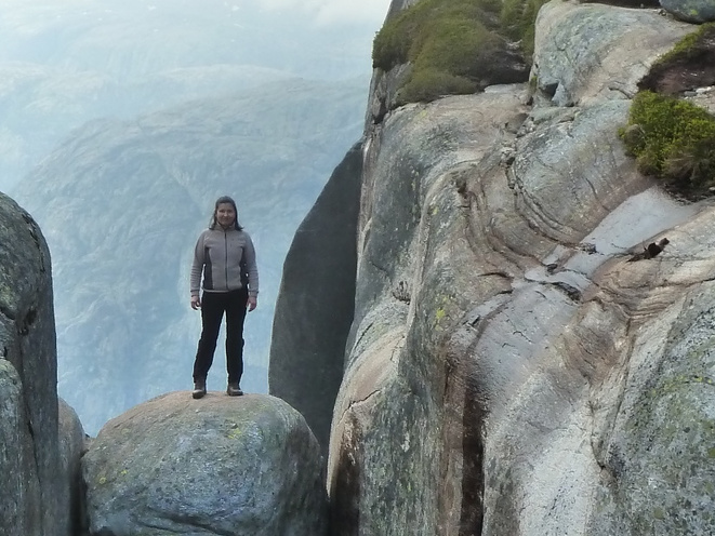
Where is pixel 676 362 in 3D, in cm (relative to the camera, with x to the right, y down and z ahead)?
(384, 117, 1581)

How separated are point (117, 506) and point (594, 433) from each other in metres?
10.6

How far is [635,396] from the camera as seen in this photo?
16.3 metres

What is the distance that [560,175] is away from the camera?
21.2 metres

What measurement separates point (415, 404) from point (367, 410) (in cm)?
294

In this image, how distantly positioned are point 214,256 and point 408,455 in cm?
534

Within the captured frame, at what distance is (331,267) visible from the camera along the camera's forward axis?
4932 centimetres

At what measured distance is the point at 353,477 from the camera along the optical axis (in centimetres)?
2475

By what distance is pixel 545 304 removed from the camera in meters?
19.4

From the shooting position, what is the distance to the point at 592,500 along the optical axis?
1638 centimetres

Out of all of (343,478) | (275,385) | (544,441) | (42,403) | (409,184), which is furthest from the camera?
(275,385)

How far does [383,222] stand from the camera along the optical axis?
32.2m

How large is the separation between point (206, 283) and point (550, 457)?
29.5 ft

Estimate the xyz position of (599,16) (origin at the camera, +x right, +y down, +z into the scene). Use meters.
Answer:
(5.12, -5.35, 28.19)

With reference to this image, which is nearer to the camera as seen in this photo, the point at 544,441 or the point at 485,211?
the point at 544,441

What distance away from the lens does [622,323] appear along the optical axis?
1776 cm

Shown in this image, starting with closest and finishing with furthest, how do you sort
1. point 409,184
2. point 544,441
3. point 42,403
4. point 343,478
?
point 544,441, point 42,403, point 343,478, point 409,184

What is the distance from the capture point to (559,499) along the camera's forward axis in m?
16.9

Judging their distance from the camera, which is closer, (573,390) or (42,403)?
(573,390)

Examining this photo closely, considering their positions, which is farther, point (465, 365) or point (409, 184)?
point (409, 184)

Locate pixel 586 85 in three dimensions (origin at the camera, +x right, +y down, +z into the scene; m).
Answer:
(4.54, -3.63, 26.30)

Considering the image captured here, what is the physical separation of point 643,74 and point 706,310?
30.1 feet

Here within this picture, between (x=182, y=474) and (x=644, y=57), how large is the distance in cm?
1192
